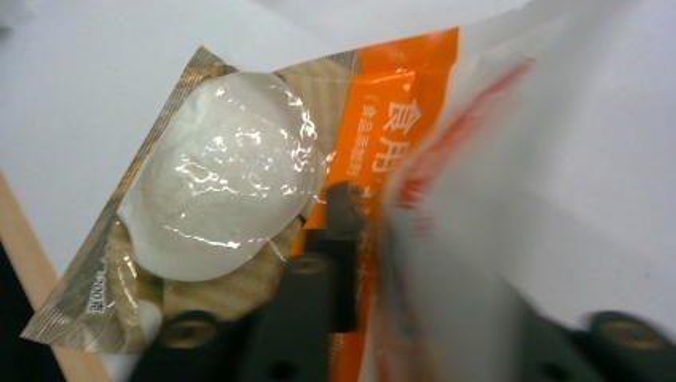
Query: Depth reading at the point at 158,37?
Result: 218 mm
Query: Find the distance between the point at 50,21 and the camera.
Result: 245 mm
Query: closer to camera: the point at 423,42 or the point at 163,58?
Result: The point at 423,42
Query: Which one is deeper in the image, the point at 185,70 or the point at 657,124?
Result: The point at 185,70
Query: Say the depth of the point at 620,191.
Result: 140 mm
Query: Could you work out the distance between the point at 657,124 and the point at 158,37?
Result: 267 mm
